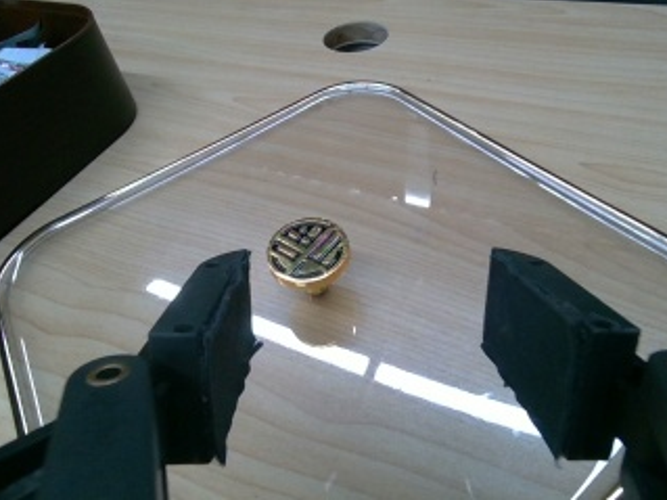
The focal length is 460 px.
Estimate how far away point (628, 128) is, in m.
0.245
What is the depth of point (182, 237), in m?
0.232
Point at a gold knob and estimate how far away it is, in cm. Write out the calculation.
Location: (306, 254)
Opposite edges: (280, 282), (336, 226)
Apparent size = sqrt((336 - 280)**2 + (282 - 226)**2) = 79 px
True size ~ 3.2 cm
Depth = focal length * true size / apparent size = 460 * 3.2 / 79 = 18.6 cm
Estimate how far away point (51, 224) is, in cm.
24.7
